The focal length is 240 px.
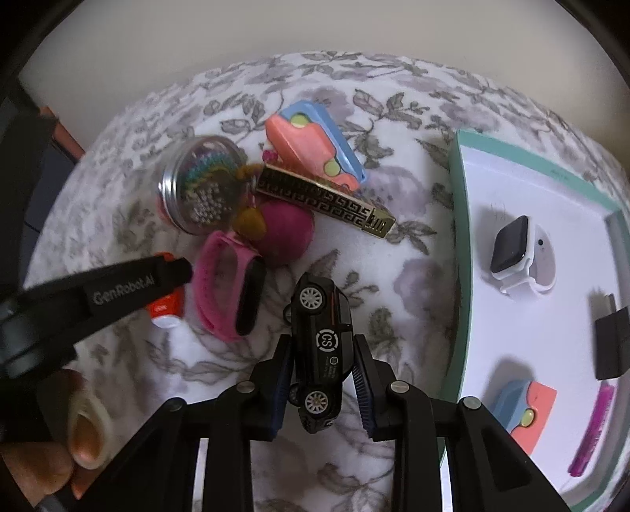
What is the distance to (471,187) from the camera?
5.93 inches

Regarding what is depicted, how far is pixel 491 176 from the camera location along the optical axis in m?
0.152

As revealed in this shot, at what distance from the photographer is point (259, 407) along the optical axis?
6.6cm

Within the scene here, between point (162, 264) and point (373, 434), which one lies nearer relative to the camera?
point (373, 434)

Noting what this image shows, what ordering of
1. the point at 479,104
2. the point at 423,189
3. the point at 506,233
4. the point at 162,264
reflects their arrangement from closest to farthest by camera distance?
the point at 162,264, the point at 506,233, the point at 423,189, the point at 479,104

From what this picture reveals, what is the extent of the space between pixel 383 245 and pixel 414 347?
6.5 cm

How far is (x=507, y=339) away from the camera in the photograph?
0.106 meters

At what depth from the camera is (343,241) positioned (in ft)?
0.502

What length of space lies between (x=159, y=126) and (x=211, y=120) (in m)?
0.137

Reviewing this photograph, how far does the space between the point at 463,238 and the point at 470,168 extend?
0.083 metres

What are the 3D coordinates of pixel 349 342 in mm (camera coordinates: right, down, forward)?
(15, 38, 101)

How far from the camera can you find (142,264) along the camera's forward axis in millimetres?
73

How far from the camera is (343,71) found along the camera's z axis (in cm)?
25.0

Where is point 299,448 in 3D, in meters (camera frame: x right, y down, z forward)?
(-0.009, 0.109, 0.106)

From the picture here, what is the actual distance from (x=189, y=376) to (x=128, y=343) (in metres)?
0.076

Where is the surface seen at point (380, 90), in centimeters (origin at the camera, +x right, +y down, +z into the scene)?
(7.0, -18.5, 21.7)

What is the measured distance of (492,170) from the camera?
0.502ft

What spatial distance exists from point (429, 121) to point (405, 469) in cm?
25.0

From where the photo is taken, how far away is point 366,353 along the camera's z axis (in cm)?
9.5

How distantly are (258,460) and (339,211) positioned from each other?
15.7 centimetres

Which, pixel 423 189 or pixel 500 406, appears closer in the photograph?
pixel 500 406

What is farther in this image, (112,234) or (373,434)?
(112,234)

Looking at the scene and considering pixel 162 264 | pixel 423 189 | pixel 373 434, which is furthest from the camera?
pixel 423 189
